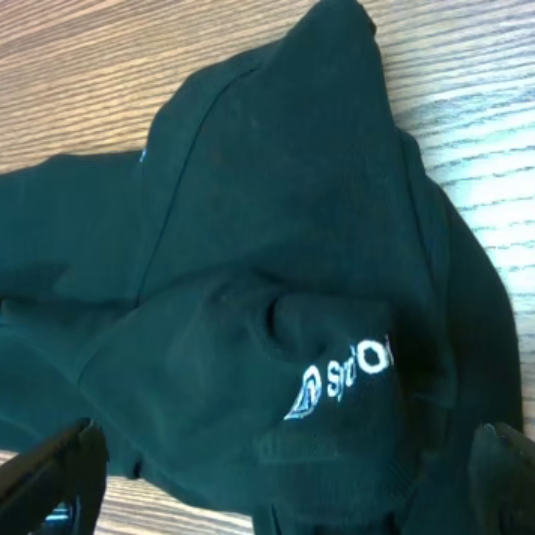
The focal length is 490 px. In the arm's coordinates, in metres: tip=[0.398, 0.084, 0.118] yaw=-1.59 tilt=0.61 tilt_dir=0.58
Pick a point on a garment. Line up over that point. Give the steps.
Garment: pixel (223, 290)
Spot straight below the gripper: (365, 387)
Error right in the picture ≈ -0.065 m
Error up in the picture ≈ 0.033 m
Picture right, in the arm's axes = (cos(yaw), sin(yaw)) = (cos(-1.59), sin(-1.59)) = (-0.019, -1.000)
Picture up, in the arm's axes = (-sin(yaw), cos(yaw)) = (1.000, -0.019)
Move = error right × picture right + error up × picture up = -0.065 × (-0.019, -1.000) + 0.033 × (1.000, -0.019) = (0.034, 0.064) m
Goal = tip + move = (0.398, 0.084) + (0.034, 0.064) = (0.432, 0.148) m
Distance to move = √(0.034² + 0.064²) = 0.072 m
Lined up before the move (within 0.02 m)? 0.072 ≥ 0.02, so no
